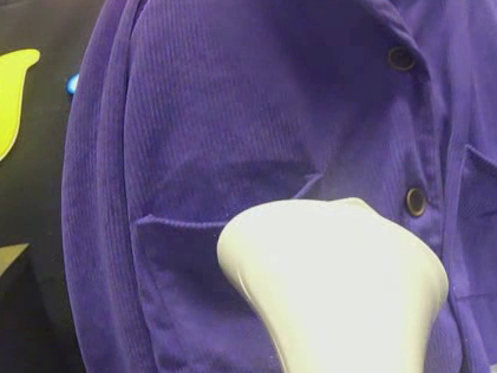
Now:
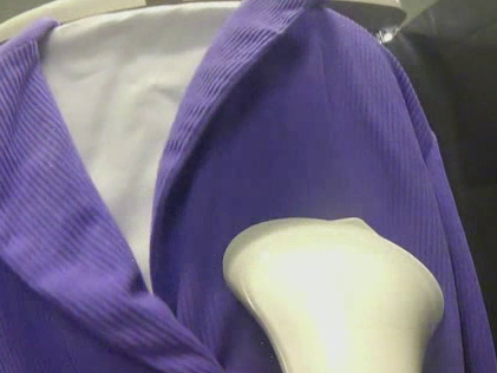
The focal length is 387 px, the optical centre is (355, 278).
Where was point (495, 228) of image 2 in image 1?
hidden
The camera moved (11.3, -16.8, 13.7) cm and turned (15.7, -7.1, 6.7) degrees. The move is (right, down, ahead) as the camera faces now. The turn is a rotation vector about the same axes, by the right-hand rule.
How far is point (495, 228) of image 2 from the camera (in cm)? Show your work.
Same point in image 1: hidden, so can't triangulate
Depth by eye ≈ 61.8 cm
